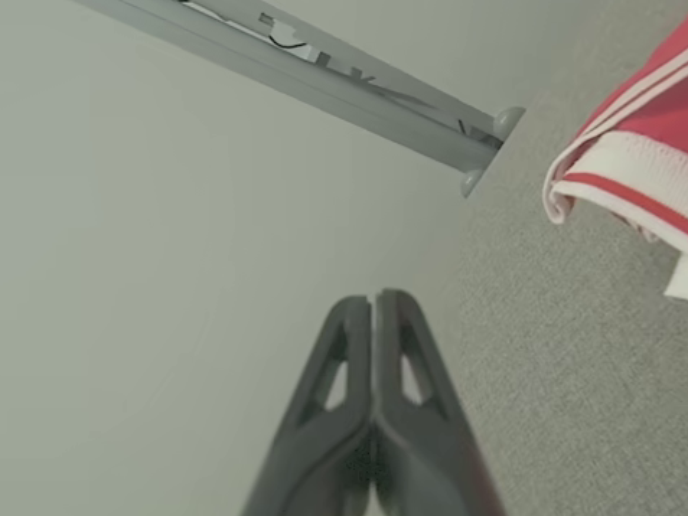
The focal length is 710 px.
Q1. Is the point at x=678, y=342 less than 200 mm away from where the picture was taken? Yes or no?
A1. No

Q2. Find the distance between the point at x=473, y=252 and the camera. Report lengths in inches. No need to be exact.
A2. Estimated at 16 in.

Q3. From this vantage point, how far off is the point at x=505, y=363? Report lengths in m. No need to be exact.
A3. That's 0.32 m.

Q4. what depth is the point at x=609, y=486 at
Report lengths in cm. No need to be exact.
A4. Maybe 24 cm.

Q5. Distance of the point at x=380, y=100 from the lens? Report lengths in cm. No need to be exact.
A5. Approximately 72 cm.

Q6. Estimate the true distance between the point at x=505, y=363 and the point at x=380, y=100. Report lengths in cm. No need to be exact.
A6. About 45 cm, straight-line.

